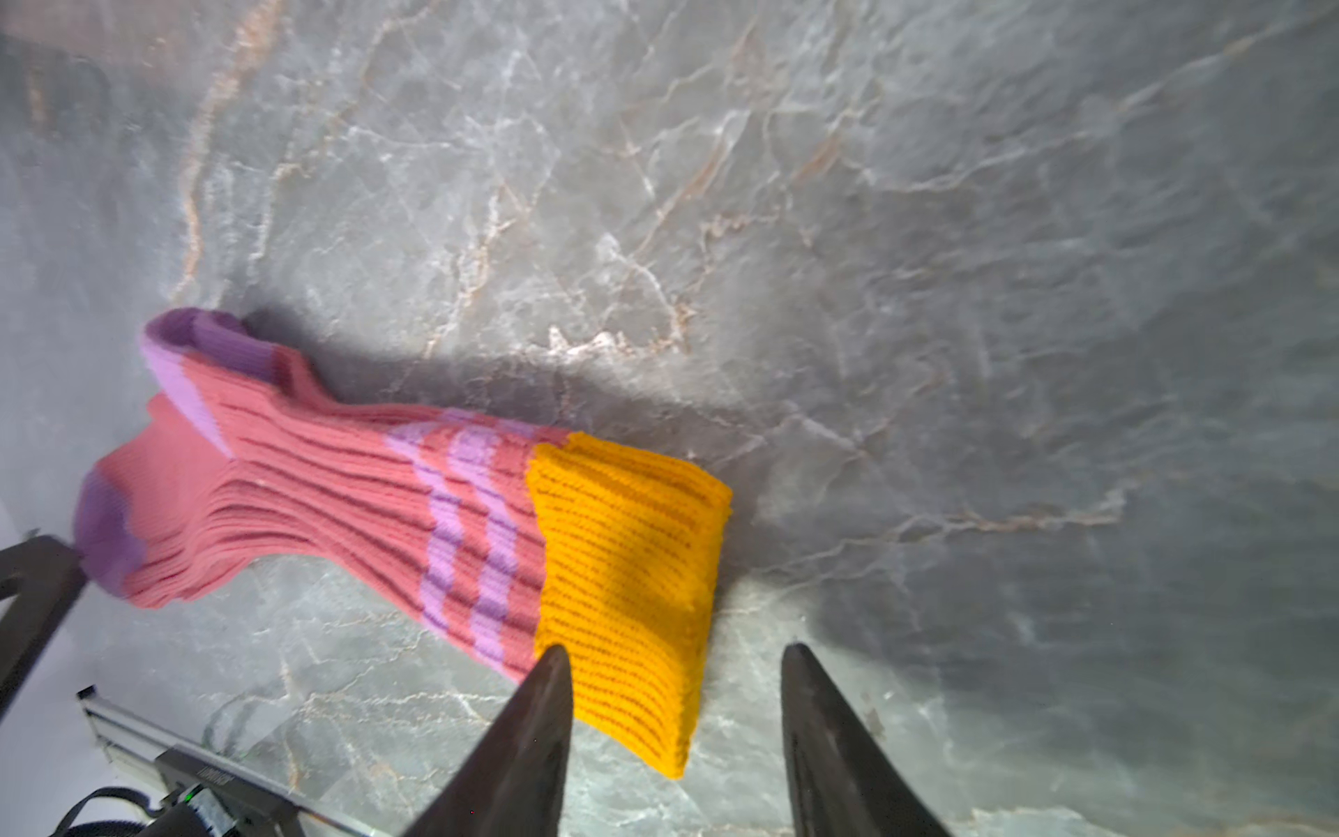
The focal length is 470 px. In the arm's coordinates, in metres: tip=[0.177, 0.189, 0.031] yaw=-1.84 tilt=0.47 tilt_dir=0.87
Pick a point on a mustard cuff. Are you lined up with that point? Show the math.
Mustard cuff: pixel (622, 564)
Spot straight below the gripper: (695, 639)
Offset right in the image ≈ -0.017 m
Offset up in the image ≈ 0.014 m
Image right, in the arm's axes = (cos(yaw), sin(yaw)) = (cos(-1.84), sin(-1.84)) = (-0.266, -0.964)
Image up, in the arm's axes = (-sin(yaw), cos(yaw)) = (0.964, -0.266)
Move = offset right × image right + offset up × image up = -0.017 × (-0.266, -0.964) + 0.014 × (0.964, -0.266) = (0.018, 0.013) m
New position = tip + move = (0.177, 0.189) + (0.018, 0.013) = (0.195, 0.202) m
Distance to move = √(0.018² + 0.013²) = 0.022 m
Lined up (within 0.02 m)? 0.022 ≥ 0.02, so no
